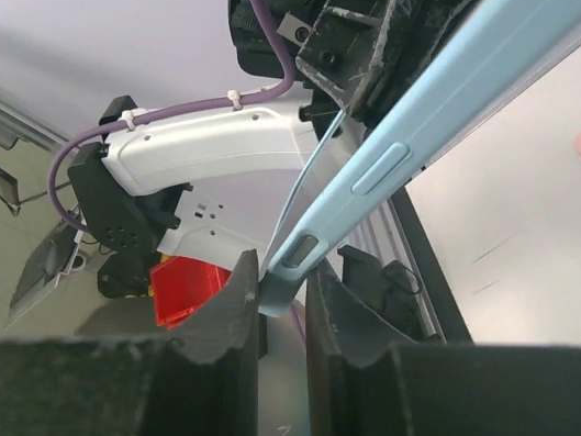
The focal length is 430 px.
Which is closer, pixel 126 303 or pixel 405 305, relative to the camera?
pixel 405 305

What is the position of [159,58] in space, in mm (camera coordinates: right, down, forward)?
(-196, -239, 634)

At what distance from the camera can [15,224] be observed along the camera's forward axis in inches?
103.20

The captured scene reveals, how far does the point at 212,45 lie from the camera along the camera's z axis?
0.62 m

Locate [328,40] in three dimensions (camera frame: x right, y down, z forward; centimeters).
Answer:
(1.4, -6.4, 15.2)

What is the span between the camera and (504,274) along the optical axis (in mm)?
499

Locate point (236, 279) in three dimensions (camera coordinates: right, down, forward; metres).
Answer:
(-0.014, 0.016, 0.114)

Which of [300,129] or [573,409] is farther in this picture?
[300,129]

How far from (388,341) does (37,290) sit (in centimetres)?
76.8

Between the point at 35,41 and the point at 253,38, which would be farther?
the point at 35,41

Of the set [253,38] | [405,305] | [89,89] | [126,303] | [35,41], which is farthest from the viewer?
[126,303]

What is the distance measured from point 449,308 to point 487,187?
0.18 meters

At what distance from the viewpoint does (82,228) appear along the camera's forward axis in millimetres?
377

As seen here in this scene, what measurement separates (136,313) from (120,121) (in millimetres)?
1968

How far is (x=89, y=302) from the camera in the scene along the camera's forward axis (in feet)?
8.93

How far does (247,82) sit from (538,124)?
1.375ft

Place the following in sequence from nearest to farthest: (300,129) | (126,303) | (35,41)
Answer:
(300,129)
(35,41)
(126,303)

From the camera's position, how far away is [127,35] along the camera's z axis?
60.9 centimetres

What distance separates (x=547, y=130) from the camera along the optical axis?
55.0 cm

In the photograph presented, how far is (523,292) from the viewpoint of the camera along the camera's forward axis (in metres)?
0.47

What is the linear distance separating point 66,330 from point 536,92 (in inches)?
106.82

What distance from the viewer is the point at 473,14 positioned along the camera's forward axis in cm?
6.3

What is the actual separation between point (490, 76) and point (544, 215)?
0.50m
